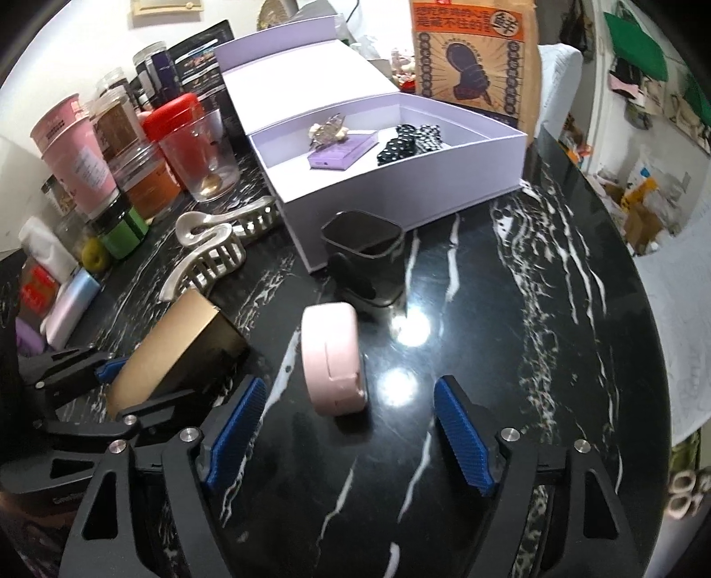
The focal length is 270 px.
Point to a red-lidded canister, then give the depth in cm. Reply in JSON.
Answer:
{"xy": [175, 112], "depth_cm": 26.1}

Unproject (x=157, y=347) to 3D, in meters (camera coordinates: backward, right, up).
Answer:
(-0.128, -0.110, -0.025)

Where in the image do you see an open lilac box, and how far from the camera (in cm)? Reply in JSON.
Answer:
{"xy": [400, 187], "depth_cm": 17.0}

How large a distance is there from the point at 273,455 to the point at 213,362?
0.06 m

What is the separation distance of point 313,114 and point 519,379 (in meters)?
0.36

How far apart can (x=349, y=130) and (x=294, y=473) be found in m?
0.38

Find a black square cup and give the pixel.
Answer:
(369,254)

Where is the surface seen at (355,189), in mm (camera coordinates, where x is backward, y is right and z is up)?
(-159, 3, 71)

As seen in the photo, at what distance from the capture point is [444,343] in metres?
0.14

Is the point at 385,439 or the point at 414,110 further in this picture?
the point at 414,110

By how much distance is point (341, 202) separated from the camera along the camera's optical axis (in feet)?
0.53

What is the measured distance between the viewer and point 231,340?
0.15 metres

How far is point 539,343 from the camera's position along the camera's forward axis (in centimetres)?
12.9

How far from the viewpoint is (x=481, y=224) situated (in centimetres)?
19.2

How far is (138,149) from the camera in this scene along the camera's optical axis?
0.832 ft

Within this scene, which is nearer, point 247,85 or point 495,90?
point 495,90

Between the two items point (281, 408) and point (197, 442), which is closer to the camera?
point (197, 442)

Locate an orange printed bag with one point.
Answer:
(471, 58)

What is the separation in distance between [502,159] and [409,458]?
0.759 feet

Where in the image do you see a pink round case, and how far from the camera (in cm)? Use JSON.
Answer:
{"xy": [333, 360], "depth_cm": 9.7}

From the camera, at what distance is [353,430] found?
125 mm

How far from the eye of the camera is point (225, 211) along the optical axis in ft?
0.93
